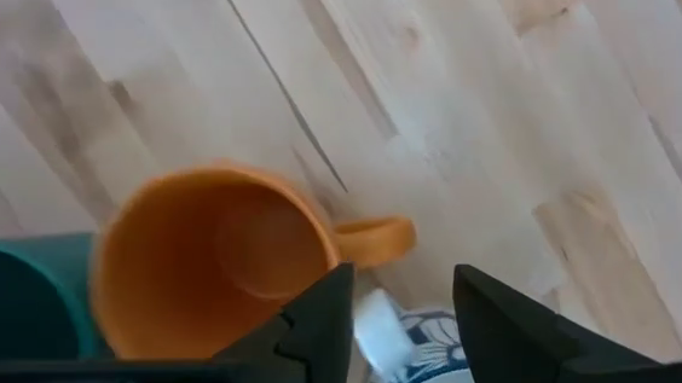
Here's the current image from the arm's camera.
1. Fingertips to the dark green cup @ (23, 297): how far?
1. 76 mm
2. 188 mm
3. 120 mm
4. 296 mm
2. 188 mm
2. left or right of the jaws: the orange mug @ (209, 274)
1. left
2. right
1. left
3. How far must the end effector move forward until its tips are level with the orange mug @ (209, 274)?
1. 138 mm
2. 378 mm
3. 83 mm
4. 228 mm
3. 83 mm
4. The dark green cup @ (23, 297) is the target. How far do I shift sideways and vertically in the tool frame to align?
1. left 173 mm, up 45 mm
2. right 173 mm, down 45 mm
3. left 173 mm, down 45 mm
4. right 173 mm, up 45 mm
3. left 173 mm, down 45 mm
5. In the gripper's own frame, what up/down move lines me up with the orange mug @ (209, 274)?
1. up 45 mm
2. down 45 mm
2. down 45 mm
